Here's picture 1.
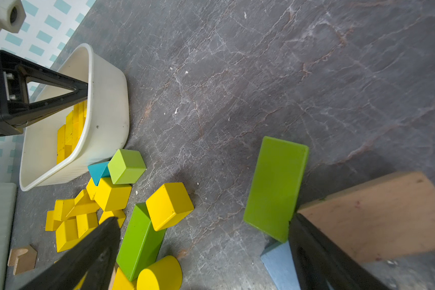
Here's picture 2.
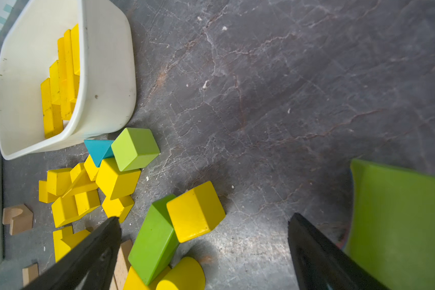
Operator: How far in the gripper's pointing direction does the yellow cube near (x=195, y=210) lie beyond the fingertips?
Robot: 24 mm
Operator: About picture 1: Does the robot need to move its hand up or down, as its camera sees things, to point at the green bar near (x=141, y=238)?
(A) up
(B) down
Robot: (B) down
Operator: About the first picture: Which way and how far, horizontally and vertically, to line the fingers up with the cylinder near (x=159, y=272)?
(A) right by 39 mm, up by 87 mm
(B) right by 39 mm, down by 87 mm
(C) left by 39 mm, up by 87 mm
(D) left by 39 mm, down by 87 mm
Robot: (D) left by 39 mm, down by 87 mm
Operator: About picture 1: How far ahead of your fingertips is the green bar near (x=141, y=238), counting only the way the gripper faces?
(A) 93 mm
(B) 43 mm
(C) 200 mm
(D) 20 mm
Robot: (B) 43 mm
